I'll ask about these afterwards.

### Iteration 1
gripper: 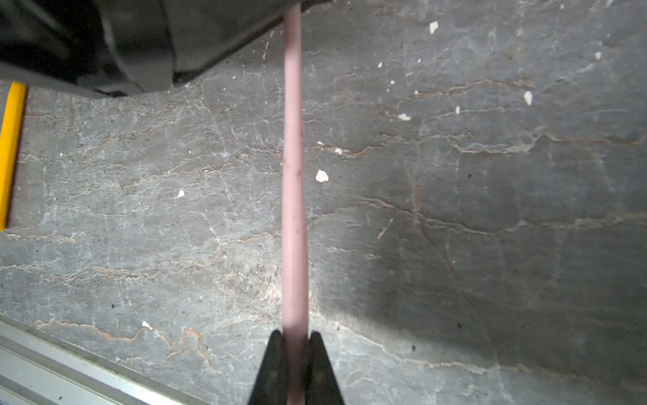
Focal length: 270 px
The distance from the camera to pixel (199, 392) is 17.8 cm.
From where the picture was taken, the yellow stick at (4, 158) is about 19.3 cm away.
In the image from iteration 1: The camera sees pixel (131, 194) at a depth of 18.3 cm.
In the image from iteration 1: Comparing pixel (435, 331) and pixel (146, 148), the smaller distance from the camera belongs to pixel (435, 331).

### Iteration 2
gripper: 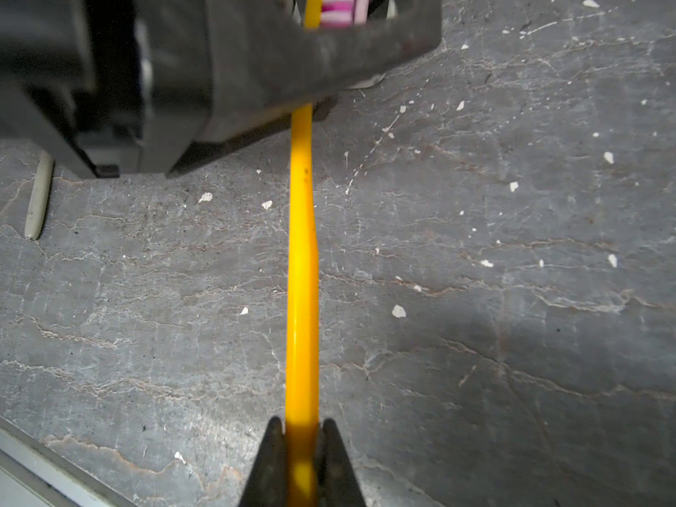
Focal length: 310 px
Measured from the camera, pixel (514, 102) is 21.1 cm away.
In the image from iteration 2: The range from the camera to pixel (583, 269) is 18.0 cm.
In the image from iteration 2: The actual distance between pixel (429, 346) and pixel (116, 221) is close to 25.1 cm.
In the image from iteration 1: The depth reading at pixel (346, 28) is 15.7 cm.
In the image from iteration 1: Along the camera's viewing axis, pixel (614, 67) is 13.8 cm out.
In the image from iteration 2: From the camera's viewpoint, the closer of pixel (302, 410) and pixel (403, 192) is pixel (302, 410).
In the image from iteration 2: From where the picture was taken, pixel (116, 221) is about 23.9 cm away.
